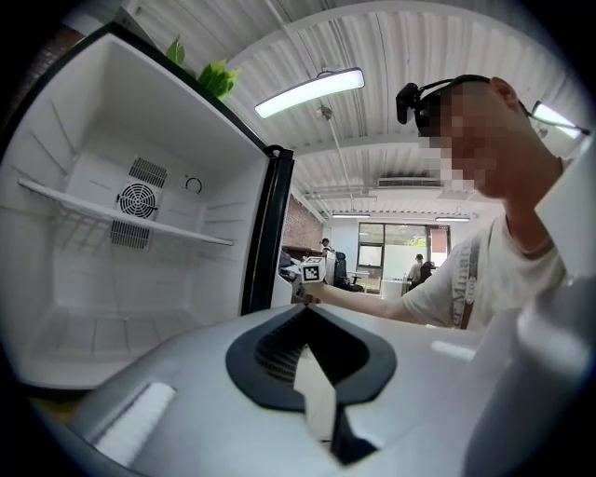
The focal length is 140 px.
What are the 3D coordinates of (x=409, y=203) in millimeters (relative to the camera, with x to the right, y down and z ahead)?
(3009, -886, 3368)

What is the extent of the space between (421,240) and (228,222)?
5016 millimetres

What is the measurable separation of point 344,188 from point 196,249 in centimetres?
375.0

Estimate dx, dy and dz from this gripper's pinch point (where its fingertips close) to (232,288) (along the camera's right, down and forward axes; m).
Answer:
(-0.144, 0.051, 0.140)

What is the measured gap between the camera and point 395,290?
3.445 meters

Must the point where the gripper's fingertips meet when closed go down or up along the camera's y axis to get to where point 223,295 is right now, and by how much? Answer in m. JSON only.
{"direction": "down", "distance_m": 0.071}

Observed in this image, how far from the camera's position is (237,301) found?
240 mm

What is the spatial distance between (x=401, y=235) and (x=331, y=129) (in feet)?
12.255

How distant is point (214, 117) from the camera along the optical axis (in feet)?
0.572

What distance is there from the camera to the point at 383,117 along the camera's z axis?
4.834 feet

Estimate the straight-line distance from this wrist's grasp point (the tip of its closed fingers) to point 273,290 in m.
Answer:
0.160

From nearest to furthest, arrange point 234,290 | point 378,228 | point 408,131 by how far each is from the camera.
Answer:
point 234,290, point 408,131, point 378,228

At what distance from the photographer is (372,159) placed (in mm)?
2346

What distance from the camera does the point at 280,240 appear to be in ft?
0.869

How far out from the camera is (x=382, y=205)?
12.613ft

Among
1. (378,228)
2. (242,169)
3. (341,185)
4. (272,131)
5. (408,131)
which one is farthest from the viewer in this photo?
(378,228)

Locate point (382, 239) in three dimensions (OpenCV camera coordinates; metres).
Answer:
(2.553, 0.155, 4.151)

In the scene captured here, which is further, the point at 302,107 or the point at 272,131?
the point at 272,131

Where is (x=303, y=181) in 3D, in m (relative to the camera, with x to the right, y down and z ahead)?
(0.027, -1.417, 3.574)

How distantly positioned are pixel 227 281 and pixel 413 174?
360.6cm

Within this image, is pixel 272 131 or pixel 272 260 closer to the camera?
pixel 272 260

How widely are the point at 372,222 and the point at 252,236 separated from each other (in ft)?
15.593

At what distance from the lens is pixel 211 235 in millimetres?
310

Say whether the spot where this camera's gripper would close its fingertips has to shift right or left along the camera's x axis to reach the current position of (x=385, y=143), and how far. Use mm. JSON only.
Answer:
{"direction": "right", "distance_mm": 1256}

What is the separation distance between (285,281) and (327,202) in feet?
14.223

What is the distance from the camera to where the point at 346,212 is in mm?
4607

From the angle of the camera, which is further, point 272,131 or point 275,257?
point 272,131
